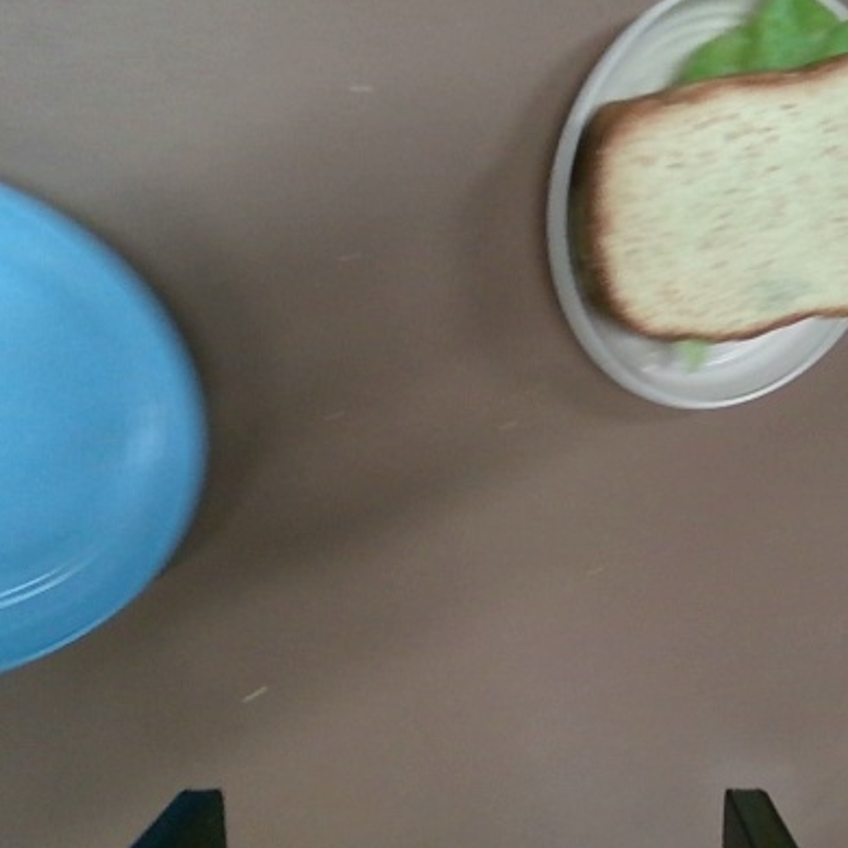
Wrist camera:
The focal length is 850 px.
By how much should the gripper move forward to bring its tips level with the blue plate near (18, 418)?
A: 17 cm
B: 9 cm
C: 4 cm
Answer: A
The blue plate near (18, 418) sideways from the fingers: how far?
A: right by 19 cm
B: left by 19 cm
Answer: B
How far do the fingertips need to slide left or right to match up with the slice near (733, 218)?
A: left by 11 cm
B: right by 11 cm
Answer: B
